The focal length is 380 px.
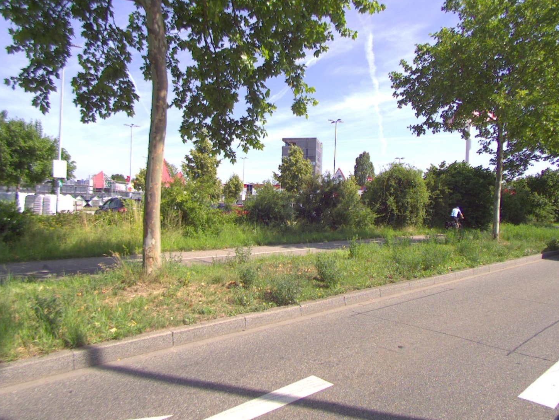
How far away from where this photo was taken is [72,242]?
11.5 metres

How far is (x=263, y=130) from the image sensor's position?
26.3ft

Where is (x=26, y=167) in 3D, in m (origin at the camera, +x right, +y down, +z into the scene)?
(-19.92, -3.21, 29.90)

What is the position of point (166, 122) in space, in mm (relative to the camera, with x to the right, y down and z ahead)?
(-1771, -1322, 5982)

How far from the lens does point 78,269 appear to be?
8.85m

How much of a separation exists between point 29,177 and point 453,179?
32.1m

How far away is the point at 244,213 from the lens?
54.9 ft

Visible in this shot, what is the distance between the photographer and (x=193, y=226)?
1471cm

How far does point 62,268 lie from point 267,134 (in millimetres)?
5784

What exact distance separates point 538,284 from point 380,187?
15.5m

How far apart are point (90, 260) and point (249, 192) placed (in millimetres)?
8554

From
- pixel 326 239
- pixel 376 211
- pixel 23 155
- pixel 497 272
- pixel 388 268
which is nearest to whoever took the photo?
pixel 388 268

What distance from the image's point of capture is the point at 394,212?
22.9 meters

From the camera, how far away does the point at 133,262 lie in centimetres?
643

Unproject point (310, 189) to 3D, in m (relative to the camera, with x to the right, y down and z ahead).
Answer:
(1.63, -1.05, 20.07)

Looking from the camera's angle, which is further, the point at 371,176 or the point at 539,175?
the point at 539,175

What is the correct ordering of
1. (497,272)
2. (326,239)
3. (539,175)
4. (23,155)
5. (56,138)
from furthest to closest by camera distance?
(539,175)
(56,138)
(23,155)
(326,239)
(497,272)

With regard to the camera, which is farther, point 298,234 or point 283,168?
point 283,168

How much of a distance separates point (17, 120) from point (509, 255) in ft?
107

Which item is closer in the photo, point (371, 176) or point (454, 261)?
point (454, 261)

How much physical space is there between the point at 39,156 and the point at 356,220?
24.9m

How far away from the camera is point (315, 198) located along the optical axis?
1980 centimetres

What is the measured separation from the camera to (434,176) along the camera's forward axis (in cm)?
2652
